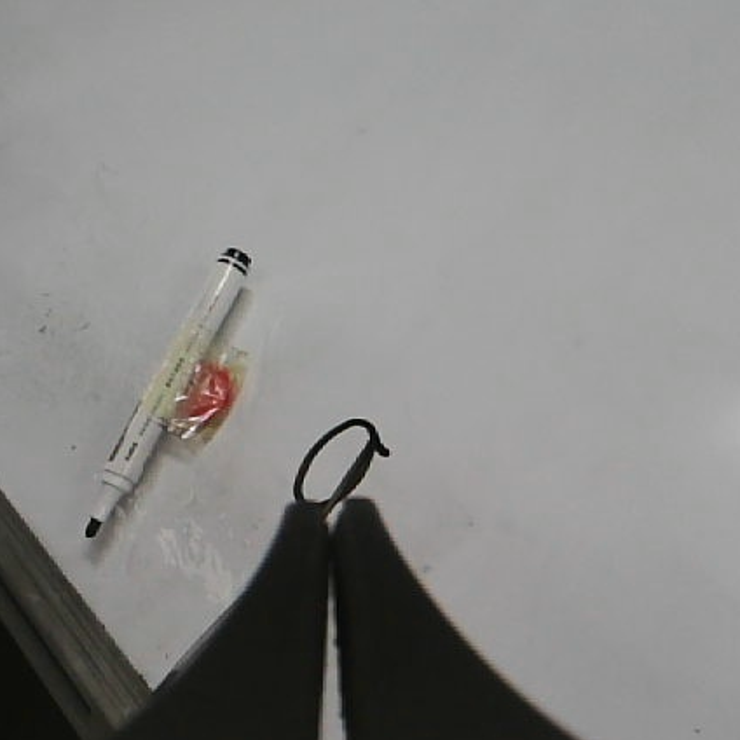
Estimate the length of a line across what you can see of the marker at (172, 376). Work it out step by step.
Actual span ≈ 14.6 cm
Endpoints: (88, 536), (240, 250)
Apparent span = √((240 − 88)² + (536 − 250)²) = 324 px
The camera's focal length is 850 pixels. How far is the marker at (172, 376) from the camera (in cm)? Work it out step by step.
Distance = focal length × actual span ÷ apparent span = 850 × 14.6 ÷ 324 = 38.3 cm
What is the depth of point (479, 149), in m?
0.399
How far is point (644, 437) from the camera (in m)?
0.304
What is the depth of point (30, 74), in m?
0.569
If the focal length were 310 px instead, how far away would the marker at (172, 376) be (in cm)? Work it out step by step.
Distance = focal length × actual span ÷ apparent span = 310 × 14.6 ÷ 324 = 14.0 cm
